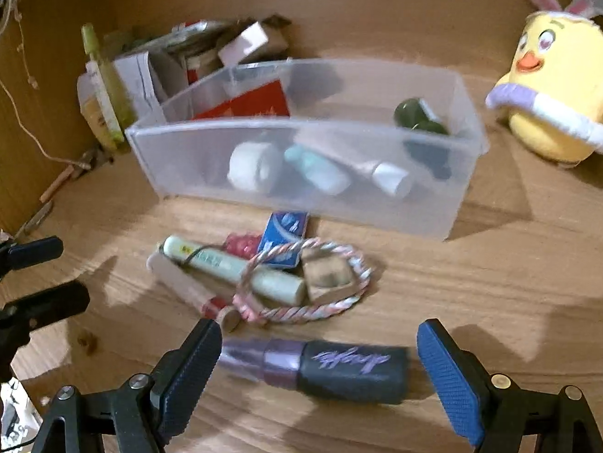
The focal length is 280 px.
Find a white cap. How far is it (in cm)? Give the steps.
Position in the image: (392, 179)
Opposite edges: (373, 170), (411, 189)
Size in the image = sqrt((411 - 373)^2 + (189 - 170)^2) = 42 px
Physical size ≈ 2.4 cm
Depth = focal length * physical size / size in the image = 280 * 2.4 / 42 = 16.0 cm
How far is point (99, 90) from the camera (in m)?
0.26
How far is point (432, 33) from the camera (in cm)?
26.8
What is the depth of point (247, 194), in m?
0.20
